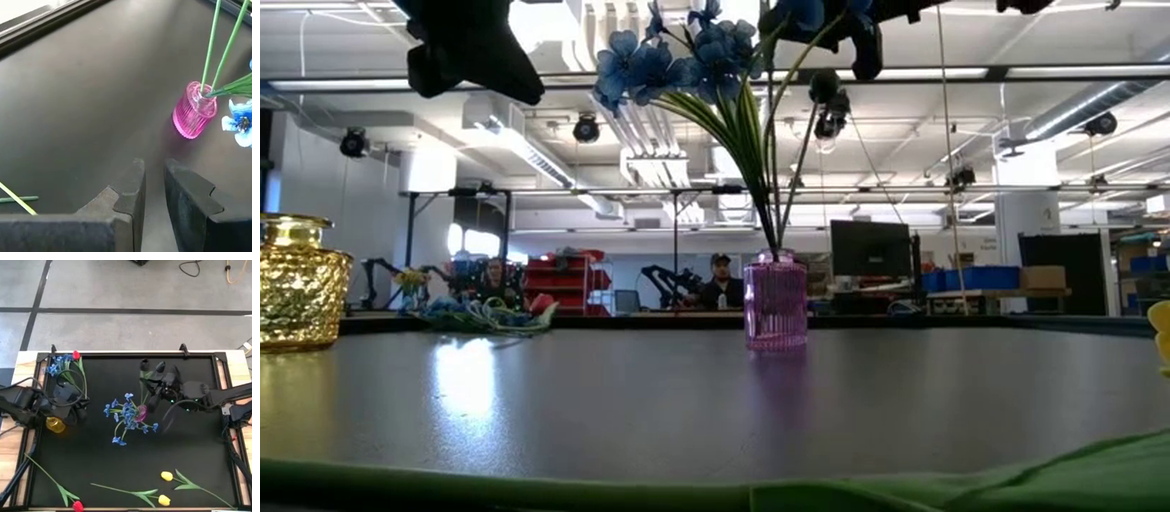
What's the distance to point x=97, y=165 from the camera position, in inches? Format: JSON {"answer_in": 12.9}
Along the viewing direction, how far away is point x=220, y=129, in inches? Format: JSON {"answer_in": 15.5}
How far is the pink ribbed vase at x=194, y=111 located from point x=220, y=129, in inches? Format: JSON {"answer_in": 3.9}
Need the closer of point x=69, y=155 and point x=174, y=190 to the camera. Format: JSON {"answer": "point x=174, y=190"}
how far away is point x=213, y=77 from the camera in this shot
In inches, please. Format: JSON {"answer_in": 17.8}
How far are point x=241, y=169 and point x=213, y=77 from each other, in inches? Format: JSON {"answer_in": 7.6}
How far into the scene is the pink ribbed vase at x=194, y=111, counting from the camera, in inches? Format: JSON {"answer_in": 12.8}
